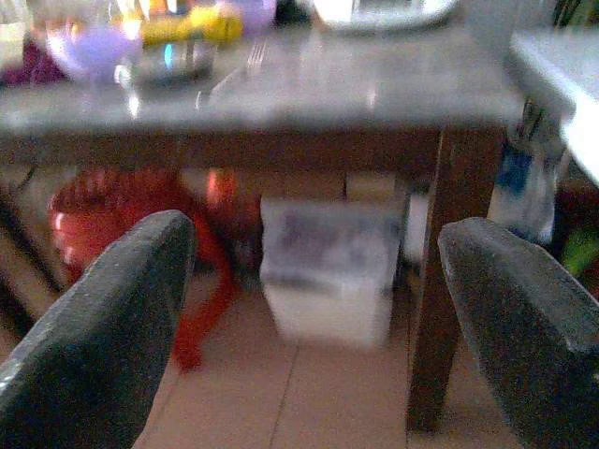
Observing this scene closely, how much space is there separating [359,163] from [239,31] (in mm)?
535

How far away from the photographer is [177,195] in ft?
2.92

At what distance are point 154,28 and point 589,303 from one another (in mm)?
847

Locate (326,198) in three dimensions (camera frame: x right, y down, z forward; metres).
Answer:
(0.075, -0.057, 1.029)

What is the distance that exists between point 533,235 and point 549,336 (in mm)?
744

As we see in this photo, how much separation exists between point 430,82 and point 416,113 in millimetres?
72

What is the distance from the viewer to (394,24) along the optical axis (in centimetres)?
66.3

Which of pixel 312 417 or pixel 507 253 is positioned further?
pixel 312 417

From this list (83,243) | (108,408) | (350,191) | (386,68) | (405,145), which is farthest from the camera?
(350,191)

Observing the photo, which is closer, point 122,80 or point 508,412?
point 508,412

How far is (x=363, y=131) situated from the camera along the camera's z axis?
1.292 feet

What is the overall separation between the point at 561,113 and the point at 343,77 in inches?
9.39

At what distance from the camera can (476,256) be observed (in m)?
0.08

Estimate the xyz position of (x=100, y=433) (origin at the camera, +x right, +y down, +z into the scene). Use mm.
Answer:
(-32, 34, 61)

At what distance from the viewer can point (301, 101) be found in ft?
1.35

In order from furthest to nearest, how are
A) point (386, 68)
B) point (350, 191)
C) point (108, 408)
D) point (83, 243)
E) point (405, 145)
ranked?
point (350, 191) → point (83, 243) → point (386, 68) → point (405, 145) → point (108, 408)

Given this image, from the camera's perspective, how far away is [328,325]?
986 millimetres

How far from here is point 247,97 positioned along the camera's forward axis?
17.65 inches

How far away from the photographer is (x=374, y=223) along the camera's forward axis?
97.0 cm

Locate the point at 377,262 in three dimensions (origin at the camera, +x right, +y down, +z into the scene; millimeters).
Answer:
(180, 97, 859)

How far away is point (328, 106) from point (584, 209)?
0.74 m

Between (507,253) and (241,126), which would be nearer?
(507,253)

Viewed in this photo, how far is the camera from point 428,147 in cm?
39.6
